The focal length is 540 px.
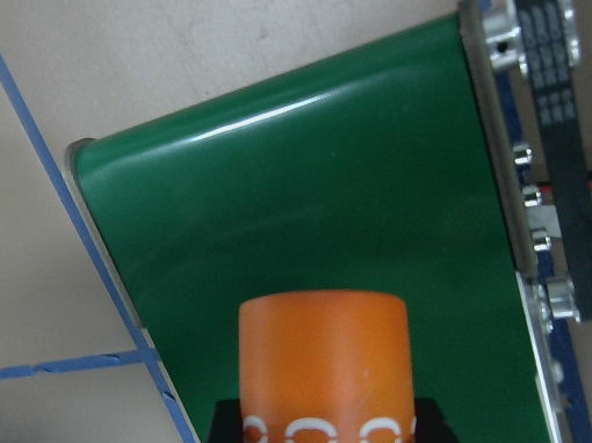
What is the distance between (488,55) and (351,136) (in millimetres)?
44

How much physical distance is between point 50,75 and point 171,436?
245 millimetres

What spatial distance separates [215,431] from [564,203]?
0.408ft

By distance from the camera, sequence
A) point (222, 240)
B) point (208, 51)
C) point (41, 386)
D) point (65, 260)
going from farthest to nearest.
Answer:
point (41, 386), point (65, 260), point (208, 51), point (222, 240)

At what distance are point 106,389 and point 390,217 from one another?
0.926ft

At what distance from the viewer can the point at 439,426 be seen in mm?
129

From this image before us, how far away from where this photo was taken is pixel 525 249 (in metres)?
0.165

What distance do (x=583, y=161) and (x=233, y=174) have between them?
4.29 inches

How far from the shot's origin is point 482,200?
163mm

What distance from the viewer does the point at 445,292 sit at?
17.8 centimetres

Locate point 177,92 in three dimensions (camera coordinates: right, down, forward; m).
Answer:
(-0.058, -0.063, 0.264)

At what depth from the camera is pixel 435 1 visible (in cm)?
21.2

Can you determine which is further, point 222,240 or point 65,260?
point 65,260

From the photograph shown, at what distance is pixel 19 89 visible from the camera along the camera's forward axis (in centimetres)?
29.6

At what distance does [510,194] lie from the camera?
0.160 m

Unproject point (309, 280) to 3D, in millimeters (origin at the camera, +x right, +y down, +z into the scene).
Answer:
(5, 21, 193)

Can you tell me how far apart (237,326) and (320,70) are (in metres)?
0.104

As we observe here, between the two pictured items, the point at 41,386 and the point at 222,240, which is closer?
the point at 222,240

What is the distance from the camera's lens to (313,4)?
8.94 inches

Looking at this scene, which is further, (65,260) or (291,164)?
(65,260)

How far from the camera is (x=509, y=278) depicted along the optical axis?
16.9cm

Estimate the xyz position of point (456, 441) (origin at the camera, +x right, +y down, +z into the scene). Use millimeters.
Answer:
(36, 50, 121)

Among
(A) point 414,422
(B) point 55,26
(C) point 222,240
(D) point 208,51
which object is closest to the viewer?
(A) point 414,422
